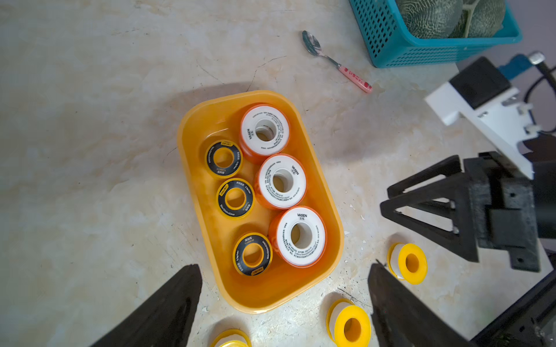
Distance of the spoon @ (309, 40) from the gripper fingertips? Round it.
=> 40 centimetres
Do I correct left or right to get aligned with the yellow roll @ (408, 266)?
=> right
For the next grasp on the orange sealing tape roll @ (309, 233), shift left or shift right?
=> right
I need the approach-axis distance from the fingertips to the orange sealing tape roll @ (309, 233). Round it.
=> 13 centimetres
